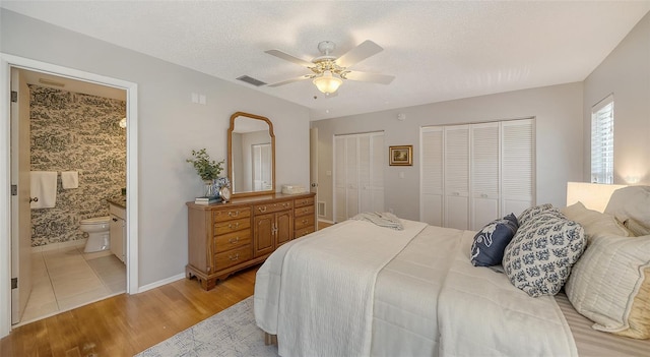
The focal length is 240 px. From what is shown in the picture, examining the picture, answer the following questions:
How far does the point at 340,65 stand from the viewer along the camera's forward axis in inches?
82.2

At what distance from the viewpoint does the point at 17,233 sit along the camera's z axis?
2018 mm

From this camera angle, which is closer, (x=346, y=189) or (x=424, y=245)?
(x=424, y=245)

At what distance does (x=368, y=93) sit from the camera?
12.6 ft

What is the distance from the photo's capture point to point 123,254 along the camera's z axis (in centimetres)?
315

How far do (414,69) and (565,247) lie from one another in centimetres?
238

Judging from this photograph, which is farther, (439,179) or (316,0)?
(439,179)

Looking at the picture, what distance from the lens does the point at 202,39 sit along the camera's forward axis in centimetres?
222

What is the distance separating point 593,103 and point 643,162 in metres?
1.49

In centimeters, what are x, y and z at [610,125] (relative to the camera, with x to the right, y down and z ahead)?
(296, -55, 254)

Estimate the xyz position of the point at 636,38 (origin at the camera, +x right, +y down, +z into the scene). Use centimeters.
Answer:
(248, -112, 195)

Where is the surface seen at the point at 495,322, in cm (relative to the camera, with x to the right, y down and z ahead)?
(70, 60, 101)

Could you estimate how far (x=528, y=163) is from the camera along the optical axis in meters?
3.74

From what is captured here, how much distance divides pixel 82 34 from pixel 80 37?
0.11 feet

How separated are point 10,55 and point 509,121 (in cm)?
565

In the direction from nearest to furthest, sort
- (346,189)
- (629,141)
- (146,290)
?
(629,141)
(146,290)
(346,189)

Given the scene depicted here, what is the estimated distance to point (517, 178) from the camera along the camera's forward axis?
150 inches

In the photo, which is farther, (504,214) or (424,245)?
(504,214)

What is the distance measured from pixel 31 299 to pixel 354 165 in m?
4.87

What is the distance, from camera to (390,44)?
7.50ft

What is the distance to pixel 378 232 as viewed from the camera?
2.21 metres

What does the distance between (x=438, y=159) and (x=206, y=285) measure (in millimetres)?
4058

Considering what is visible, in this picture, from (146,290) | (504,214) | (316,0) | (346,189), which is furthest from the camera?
(346,189)
